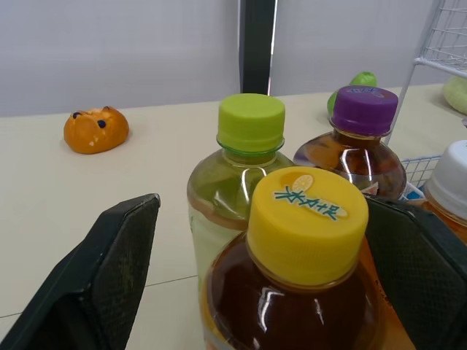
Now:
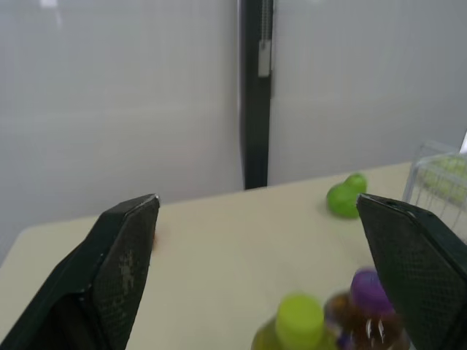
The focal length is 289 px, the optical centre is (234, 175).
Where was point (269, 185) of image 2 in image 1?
hidden
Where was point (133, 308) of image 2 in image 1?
on the gripper
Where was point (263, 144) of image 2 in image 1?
[264, 49]
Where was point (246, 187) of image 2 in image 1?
hidden
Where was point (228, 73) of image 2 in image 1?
out of view
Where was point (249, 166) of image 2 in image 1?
[247, 75]
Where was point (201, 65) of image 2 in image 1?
out of view
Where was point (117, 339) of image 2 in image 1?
on the gripper
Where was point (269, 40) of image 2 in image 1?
out of view
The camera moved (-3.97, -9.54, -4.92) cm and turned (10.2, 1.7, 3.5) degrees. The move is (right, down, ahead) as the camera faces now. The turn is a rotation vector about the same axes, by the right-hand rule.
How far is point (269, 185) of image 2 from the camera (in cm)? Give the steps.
In image 1: hidden, so can't triangulate
Estimated depth ≈ 84.4 cm
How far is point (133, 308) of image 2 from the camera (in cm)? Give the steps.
In image 1: it moves with the camera, so can't triangulate
Estimated depth ≈ 7.4 cm
